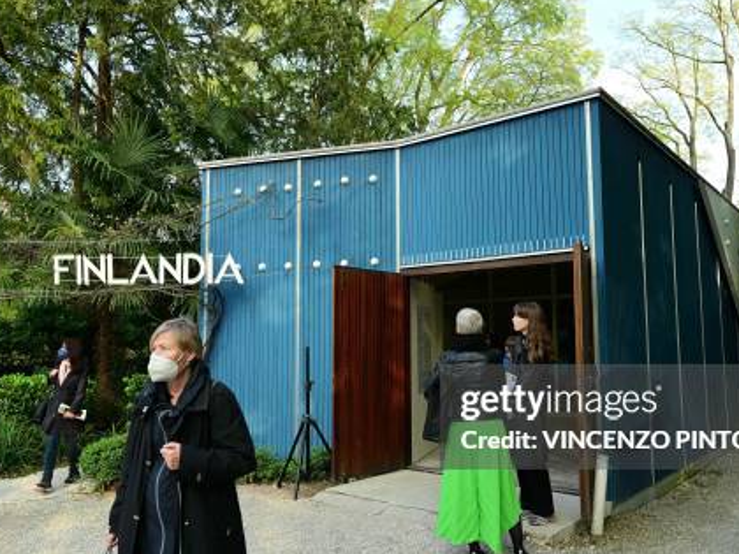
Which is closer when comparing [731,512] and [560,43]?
[731,512]

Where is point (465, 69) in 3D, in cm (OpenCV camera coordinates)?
(294, -640, 2005)

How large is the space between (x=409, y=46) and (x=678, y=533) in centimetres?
1637

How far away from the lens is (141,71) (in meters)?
10.6

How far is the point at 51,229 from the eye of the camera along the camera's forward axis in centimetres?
872

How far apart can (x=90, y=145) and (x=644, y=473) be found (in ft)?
27.5

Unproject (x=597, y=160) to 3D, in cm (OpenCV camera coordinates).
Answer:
(207, -105, 593)

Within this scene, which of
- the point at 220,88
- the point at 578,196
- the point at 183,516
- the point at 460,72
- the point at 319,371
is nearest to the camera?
the point at 183,516

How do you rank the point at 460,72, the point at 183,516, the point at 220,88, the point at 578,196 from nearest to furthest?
the point at 183,516, the point at 578,196, the point at 220,88, the point at 460,72

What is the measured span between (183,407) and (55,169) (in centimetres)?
866

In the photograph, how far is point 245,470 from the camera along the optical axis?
2362mm

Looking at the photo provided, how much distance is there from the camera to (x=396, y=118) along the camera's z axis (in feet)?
45.5

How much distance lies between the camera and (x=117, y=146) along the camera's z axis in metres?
9.53

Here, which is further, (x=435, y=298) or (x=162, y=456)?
(x=435, y=298)

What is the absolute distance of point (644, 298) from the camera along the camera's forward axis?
263 inches

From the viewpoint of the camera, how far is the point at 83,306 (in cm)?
999

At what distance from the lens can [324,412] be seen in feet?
23.5

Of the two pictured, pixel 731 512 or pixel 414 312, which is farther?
pixel 414 312

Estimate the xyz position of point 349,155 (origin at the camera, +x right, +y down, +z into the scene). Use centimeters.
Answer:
(-25, -145, 768)

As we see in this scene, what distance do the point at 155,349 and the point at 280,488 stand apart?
4578 mm

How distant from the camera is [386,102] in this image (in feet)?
44.9

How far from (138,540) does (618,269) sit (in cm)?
501

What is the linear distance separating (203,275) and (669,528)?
5.76 metres
